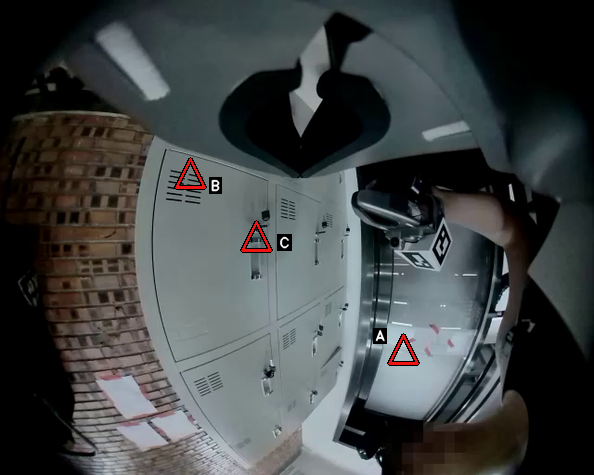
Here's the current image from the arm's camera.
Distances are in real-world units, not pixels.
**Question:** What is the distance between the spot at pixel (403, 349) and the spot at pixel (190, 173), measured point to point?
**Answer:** ~1540 mm

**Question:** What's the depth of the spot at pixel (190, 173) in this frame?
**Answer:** 232 mm or so.

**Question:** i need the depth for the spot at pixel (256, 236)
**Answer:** I'd say 360 mm.

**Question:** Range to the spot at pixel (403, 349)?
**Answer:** Roughly 759 mm from the viewpoint.

